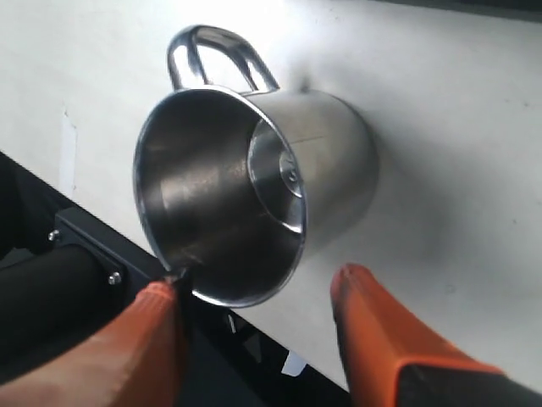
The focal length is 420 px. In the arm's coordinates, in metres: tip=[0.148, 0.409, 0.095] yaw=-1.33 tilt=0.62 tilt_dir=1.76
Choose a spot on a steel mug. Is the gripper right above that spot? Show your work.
Steel mug: pixel (255, 191)
Where the gripper would land: (320, 255)
Gap right in the picture ~ -0.079 m
Gap up in the picture ~ -0.011 m (measured parallel to the ground, though from here the point appears above the landing spot)
Picture right, in the arm's axes = (cos(yaw), sin(yaw)) = (cos(-1.33), sin(-1.33)) = (0.238, -0.971)
Picture up, in the arm's axes = (-sin(yaw), cos(yaw)) = (0.971, 0.238)
Move = gap right * picture right + gap up * picture up = -0.079 * (0.238, -0.971) + (-0.011) * (0.971, 0.238) = (-0.029, 0.074) m
Target = tip + move = (0.148, 0.409) + (-0.029, 0.074) = (0.119, 0.483) m
Distance to move = sqrt((-0.029)**2 + 0.074**2) = 0.079 m
Lined up (within 0.02 m)? 0.079 >= 0.02, so no
